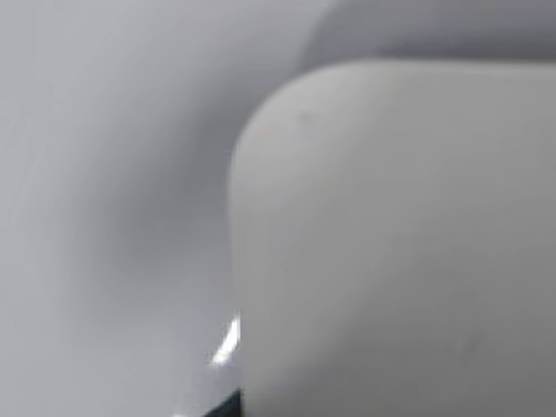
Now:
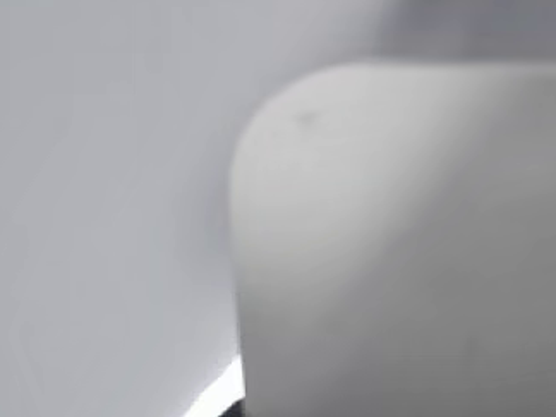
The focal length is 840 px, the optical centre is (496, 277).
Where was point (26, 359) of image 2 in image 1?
out of view
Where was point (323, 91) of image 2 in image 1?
moved
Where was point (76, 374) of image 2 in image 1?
out of view
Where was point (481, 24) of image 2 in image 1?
out of view
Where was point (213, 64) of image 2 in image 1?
out of view
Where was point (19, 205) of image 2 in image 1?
out of view
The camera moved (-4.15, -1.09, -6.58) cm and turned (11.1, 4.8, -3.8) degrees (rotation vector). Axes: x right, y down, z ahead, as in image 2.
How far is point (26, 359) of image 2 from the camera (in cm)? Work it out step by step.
In image 1: out of view, so can't triangulate
Estimated depth ≈ 19.0 cm
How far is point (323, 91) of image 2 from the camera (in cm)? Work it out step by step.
In image 1: it moved, so can't triangulate
Estimated depth ≈ 9.0 cm
